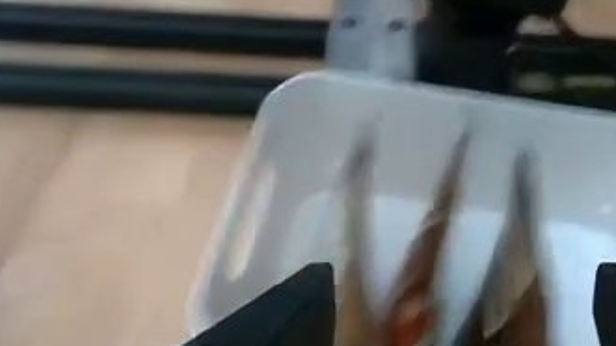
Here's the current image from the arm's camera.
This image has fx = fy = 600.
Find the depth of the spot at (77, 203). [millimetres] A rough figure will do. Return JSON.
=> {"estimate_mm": 340}
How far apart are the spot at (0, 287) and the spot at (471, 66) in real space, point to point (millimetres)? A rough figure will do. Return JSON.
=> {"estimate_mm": 262}
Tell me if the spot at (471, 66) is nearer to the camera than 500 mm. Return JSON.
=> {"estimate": true}
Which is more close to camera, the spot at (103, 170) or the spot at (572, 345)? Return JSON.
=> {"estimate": "spot at (572, 345)"}
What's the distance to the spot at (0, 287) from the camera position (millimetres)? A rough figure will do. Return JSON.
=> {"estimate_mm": 312}
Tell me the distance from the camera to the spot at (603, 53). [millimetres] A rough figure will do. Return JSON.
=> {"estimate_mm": 364}
